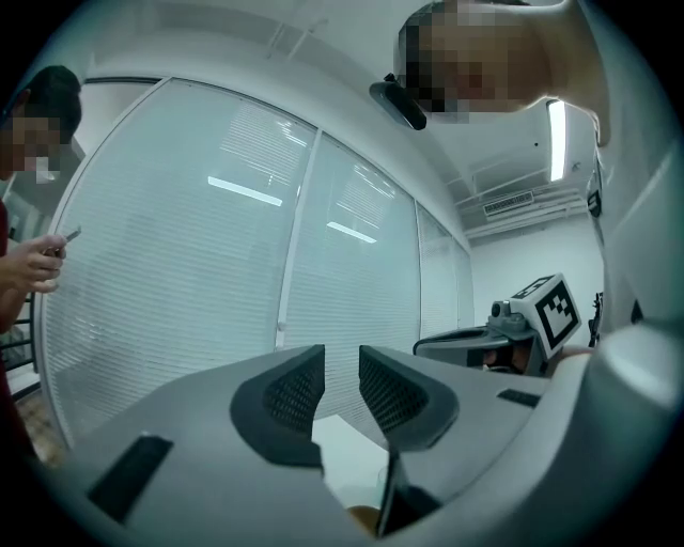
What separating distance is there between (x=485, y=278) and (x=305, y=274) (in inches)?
118.50

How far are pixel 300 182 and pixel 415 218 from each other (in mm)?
1072

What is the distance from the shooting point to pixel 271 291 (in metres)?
0.613

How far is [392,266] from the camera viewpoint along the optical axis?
1.058 m

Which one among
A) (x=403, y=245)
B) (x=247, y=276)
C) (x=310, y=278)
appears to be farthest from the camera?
(x=403, y=245)

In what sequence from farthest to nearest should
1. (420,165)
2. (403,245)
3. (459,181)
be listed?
(459,181) → (420,165) → (403,245)

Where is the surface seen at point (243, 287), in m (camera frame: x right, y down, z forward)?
(-0.370, 0.061, 0.549)

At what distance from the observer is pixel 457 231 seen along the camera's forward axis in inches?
86.08

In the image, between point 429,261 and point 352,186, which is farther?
point 429,261

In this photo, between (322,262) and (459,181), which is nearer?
(322,262)

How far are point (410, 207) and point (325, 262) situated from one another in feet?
3.484

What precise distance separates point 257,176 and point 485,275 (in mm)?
3287

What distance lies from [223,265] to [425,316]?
4.617 feet

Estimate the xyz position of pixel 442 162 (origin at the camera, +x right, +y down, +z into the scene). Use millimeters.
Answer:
(1562, -1686, 1973)

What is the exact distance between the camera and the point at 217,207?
20.27 inches

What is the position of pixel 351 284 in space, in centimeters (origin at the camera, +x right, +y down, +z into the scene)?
(4.8, 6.8, 83.6)

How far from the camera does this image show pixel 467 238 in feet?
8.143

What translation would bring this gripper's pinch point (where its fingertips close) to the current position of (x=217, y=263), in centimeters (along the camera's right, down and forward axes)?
(-46.1, -8.4, 39.4)

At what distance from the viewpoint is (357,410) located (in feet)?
2.417

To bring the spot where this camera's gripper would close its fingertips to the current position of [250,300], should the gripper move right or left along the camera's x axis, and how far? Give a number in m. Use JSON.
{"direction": "left", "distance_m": 0.353}

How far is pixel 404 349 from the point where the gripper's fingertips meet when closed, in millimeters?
1126

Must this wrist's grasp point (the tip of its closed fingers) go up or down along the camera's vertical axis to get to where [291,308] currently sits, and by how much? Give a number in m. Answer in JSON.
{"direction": "down", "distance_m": 0.098}

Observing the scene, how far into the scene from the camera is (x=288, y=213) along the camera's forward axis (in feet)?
2.267

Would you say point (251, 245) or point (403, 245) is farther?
point (403, 245)

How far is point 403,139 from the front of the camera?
1625 millimetres

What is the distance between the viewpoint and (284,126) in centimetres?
71.8

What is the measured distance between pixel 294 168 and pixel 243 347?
2.809 ft
